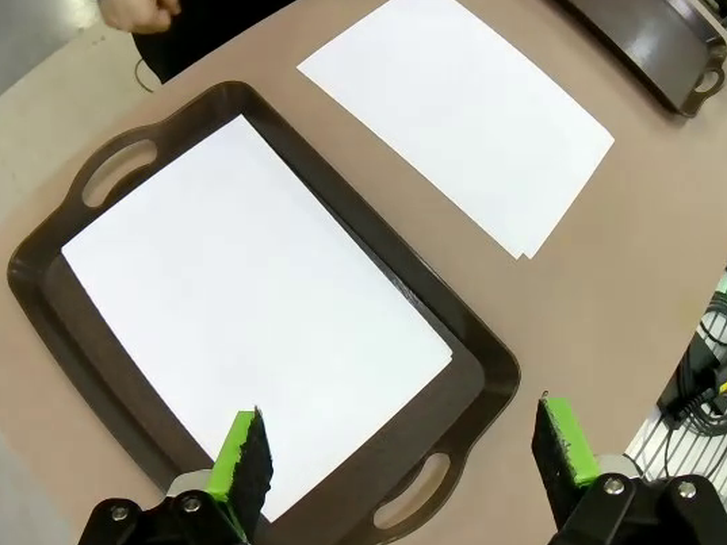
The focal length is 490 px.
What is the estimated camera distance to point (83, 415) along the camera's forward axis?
1.178 ft

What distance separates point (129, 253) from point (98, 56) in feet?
4.760

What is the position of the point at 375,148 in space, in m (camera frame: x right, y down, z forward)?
(0.011, -0.122, 0.466)

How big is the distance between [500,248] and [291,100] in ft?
0.830

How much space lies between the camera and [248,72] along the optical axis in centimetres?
46.3

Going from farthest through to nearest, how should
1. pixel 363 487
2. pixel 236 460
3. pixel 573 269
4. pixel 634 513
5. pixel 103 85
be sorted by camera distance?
pixel 103 85 → pixel 573 269 → pixel 363 487 → pixel 236 460 → pixel 634 513

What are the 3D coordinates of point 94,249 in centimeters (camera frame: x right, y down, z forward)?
(-24.1, -2.1, 39.1)

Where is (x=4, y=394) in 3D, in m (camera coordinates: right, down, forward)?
(-0.324, 0.108, 0.347)

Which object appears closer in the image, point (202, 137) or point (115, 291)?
point (115, 291)

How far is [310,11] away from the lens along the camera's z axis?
0.496 metres

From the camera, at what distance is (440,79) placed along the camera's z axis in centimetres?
50.1

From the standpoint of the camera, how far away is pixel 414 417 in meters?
0.407

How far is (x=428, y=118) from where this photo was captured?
485 mm

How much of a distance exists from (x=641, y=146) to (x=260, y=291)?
49.2 cm

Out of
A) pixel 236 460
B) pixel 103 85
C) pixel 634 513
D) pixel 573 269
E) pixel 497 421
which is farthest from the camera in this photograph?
pixel 103 85

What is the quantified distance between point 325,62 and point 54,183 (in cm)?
30.0

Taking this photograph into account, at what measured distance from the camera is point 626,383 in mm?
459

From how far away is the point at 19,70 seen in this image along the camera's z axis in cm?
134.7

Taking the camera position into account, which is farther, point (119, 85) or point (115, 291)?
point (119, 85)

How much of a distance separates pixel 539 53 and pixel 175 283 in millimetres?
495

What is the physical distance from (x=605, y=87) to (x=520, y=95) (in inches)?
5.66

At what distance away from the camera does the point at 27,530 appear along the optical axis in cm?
101.5

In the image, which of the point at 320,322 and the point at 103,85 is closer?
the point at 320,322
